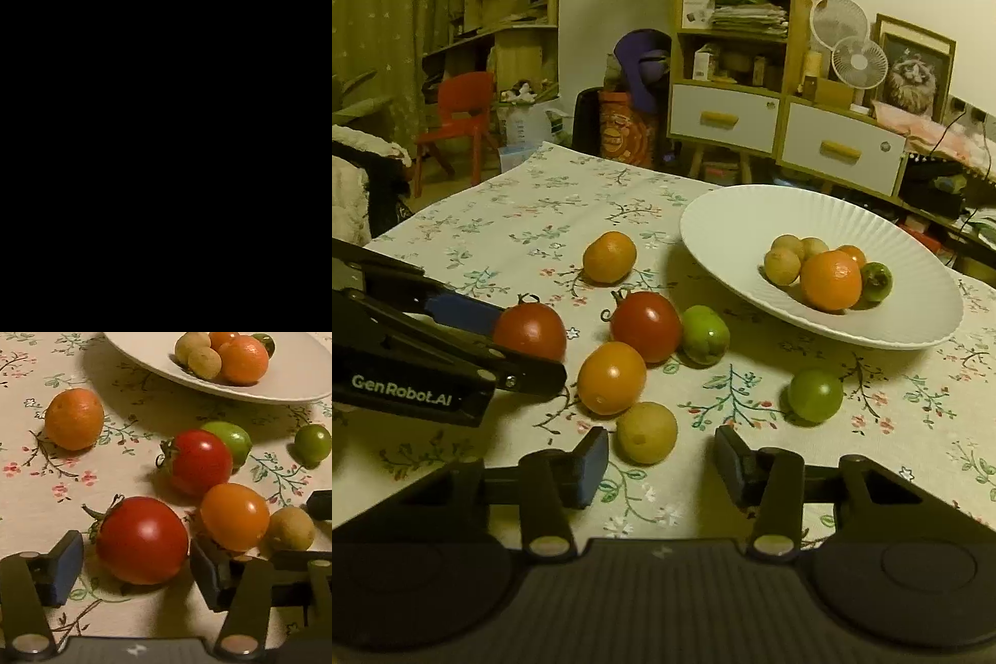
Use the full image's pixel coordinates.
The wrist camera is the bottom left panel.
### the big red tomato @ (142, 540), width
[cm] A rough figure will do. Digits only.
4

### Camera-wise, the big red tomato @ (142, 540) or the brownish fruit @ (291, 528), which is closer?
big red tomato

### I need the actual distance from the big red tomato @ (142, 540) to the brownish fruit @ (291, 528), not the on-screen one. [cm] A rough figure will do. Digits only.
8

